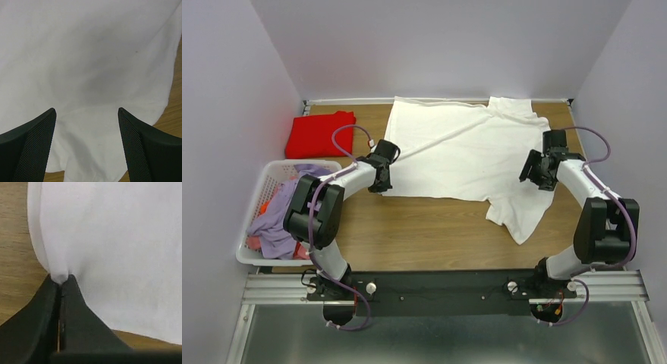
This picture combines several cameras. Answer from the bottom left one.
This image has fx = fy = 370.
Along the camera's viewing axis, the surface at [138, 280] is 15.1 centimetres out.
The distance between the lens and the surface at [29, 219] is 14.1 centimetres.
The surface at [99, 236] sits 14.2 centimetres from the camera.
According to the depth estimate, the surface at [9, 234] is 14.6 centimetres from the camera.
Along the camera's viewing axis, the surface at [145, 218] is 13.8 centimetres out.
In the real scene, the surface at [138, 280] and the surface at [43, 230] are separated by 4.3 centimetres, point to point.
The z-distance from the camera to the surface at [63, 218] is 14.0 centimetres.
